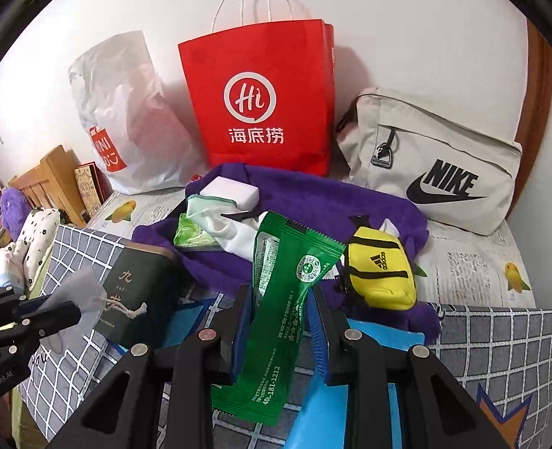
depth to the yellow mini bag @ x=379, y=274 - 19.5 cm
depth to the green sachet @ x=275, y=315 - 11.4 cm
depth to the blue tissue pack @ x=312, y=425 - 10.9 cm
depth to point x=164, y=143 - 35.6 cm
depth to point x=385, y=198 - 30.4 cm
